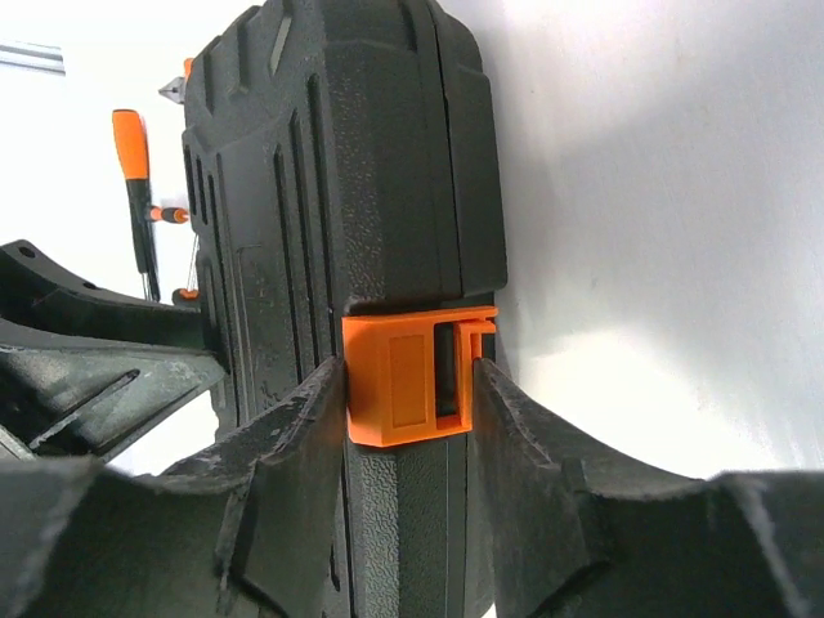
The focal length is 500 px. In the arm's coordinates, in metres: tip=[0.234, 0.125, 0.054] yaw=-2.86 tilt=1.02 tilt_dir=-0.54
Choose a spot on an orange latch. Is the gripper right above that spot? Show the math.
Orange latch: at (392, 381)
Where the gripper would land: (409, 365)
Offset right in the image ≈ 0.004 m
Offset up in the image ≈ -0.002 m
Image right, in the arm's axes = (cos(yaw), sin(yaw)) = (cos(-2.86), sin(-2.86)) = (-0.961, -0.278)
Image up, in the arm's axes = (-sin(yaw), cos(yaw)) = (0.278, -0.961)
Move = offset right * image right + offset up * image up = 0.004 * (-0.961, -0.278) + (-0.002) * (0.278, -0.961) = (-0.004, 0.001) m
Target = tip + move = (0.234, 0.125) + (-0.004, 0.001) = (0.230, 0.126) m
Length of the move = sqrt((-0.004)^2 + 0.001^2) = 0.004 m
Lined up (within 0.02 m)? 0.004 < 0.02, so yes
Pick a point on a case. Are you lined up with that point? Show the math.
Case: at (374, 166)
Where the gripper would land: (409, 365)
Offset right in the image ≈ -0.005 m
Offset up in the image ≈ 0.057 m
Image right, in the arm's axes = (cos(yaw), sin(yaw)) = (cos(-2.86), sin(-2.86)) = (-0.961, -0.278)
Image up, in the arm's axes = (-sin(yaw), cos(yaw)) = (0.278, -0.961)
Move = offset right * image right + offset up * image up = -0.005 * (-0.961, -0.278) + 0.057 * (0.278, -0.961) = (0.021, -0.053) m
Target = tip + move = (0.234, 0.125) + (0.021, -0.053) = (0.255, 0.072) m
Length of the move = sqrt(0.021^2 + (-0.053)^2) = 0.057 m
Lined up (within 0.02 m)? 0.057 >= 0.02, so no
